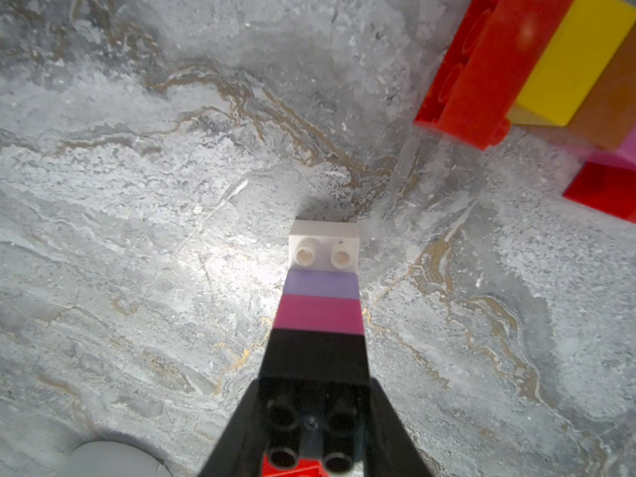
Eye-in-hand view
Quick one: in the hand's frame, is the pink lego brick at column 304, row 312 up or down from the tool line, and how far (cm)? -> up by 1.8 cm
How far ahead of the fingertips, in the direction they point, is the pink lego brick at column 304, row 312 (cm)? -> approx. 1.8 cm
Which direction and how far sideways to align the fingertips with the pink lego brick at column 304, row 312 (cm)? -> left by 0.5 cm
